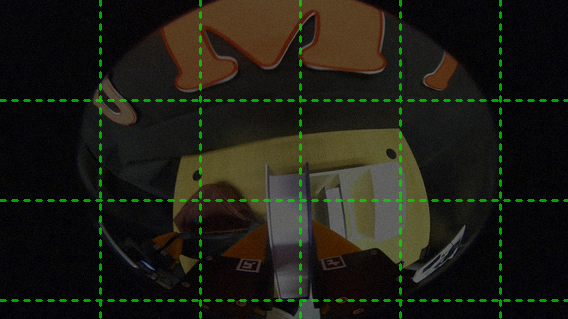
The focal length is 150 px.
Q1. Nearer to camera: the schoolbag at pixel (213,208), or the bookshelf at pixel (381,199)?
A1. Of the two, the schoolbag at pixel (213,208) and the bookshelf at pixel (381,199), the one nearest the camera is the bookshelf.

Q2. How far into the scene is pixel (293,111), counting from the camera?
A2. Seen from the camera, pixel (293,111) lies at a depth of 12.9 inches.

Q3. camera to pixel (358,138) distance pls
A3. From the lens, pixel (358,138) is about 21.5 inches away.

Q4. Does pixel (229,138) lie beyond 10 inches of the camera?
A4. yes

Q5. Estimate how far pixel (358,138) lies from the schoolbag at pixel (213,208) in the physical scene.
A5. The estimated distance from pixel (358,138) to the schoolbag at pixel (213,208) is 24.9 inches.

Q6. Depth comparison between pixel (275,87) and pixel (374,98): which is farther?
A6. For pixel (275,87) versus pixel (374,98), the deeper object is pixel (374,98).

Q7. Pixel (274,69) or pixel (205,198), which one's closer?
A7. Between pixel (205,198) and pixel (274,69), the one closer to the camera is pixel (274,69).

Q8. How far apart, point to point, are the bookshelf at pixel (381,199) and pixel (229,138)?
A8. The real-world distance between the bookshelf at pixel (381,199) and pixel (229,138) is approximately 19.6 inches.

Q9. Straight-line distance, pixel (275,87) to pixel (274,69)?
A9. From pixel (275,87) to pixel (274,69) it is 1.9 inches.

